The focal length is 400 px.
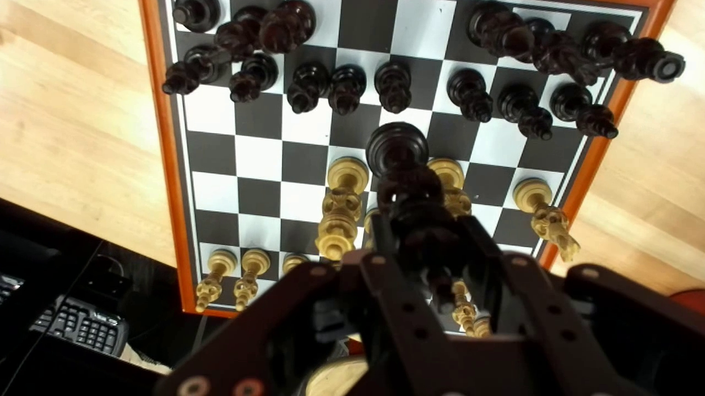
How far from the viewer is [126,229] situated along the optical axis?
0.42 meters

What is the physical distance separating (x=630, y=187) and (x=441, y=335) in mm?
358

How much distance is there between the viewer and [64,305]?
82.8 centimetres

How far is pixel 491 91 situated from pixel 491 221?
12.0 centimetres

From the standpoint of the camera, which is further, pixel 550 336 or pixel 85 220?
pixel 85 220

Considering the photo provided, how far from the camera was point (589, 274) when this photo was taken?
0.387ft

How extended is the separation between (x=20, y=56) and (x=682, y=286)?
2.130 feet

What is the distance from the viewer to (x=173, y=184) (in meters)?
0.37

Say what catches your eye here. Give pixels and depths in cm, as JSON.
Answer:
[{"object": "flat black-and-white chequered chessboard", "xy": [258, 158], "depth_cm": 34.7}, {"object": "tan carved chessmen", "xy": [341, 203], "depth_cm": 29.3}]

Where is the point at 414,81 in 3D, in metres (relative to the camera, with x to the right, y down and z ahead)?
(0.047, -0.089, 0.305)

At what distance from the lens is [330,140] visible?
0.34 metres

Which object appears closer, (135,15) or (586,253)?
(135,15)

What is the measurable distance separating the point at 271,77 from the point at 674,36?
0.981ft

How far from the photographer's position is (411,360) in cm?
7.8

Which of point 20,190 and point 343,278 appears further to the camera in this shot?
point 20,190

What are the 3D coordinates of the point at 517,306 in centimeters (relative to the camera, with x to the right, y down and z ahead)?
(4.2, 2.8, 10.4)

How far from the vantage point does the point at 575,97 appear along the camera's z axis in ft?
0.96

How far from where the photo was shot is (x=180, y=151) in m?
0.35
